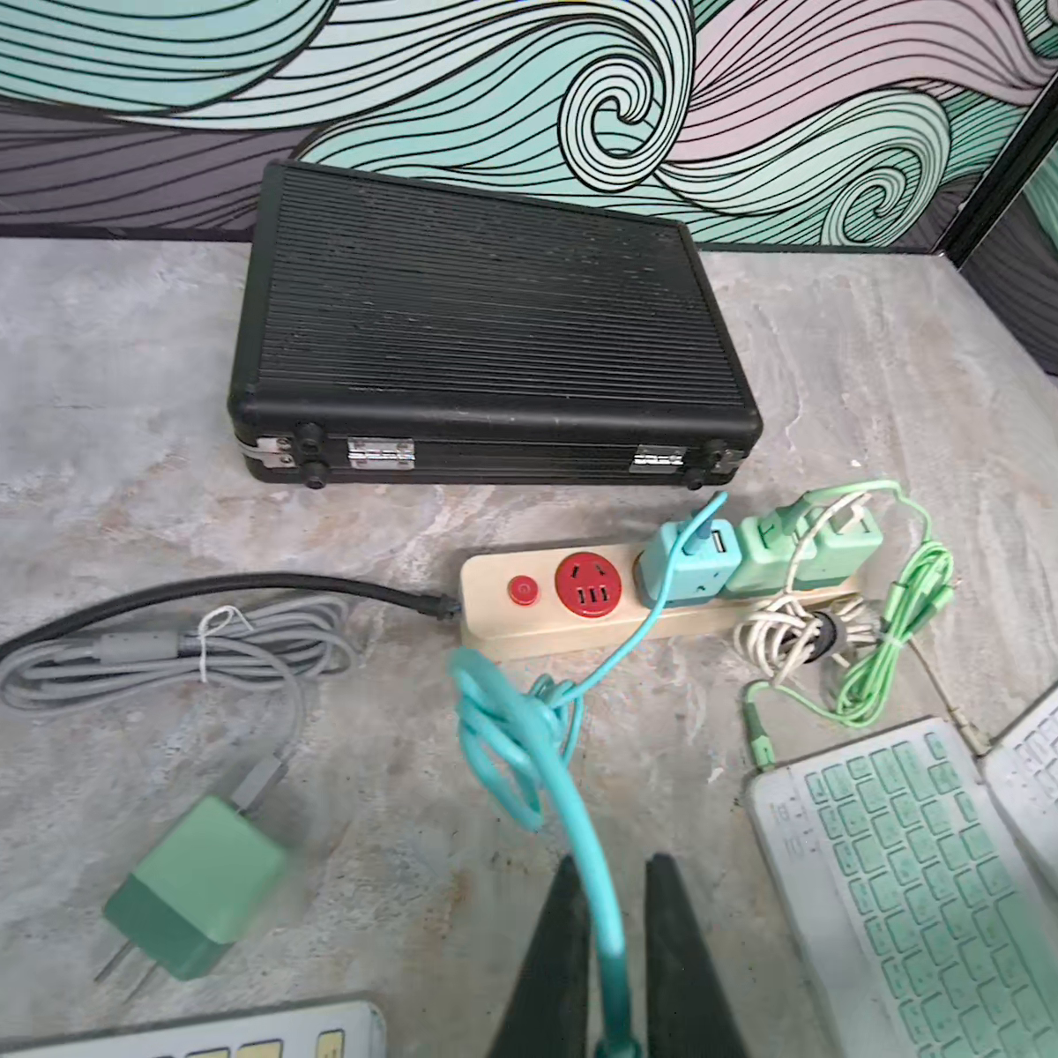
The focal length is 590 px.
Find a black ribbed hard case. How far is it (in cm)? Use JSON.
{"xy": [480, 301], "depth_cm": 35.9}
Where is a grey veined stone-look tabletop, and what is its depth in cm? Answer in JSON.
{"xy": [13, 368], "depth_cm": 32.6}
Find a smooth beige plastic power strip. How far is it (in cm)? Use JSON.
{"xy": [494, 588], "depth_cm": 30.5}
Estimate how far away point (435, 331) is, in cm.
33.6
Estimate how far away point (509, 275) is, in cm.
38.0
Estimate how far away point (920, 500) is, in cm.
47.0
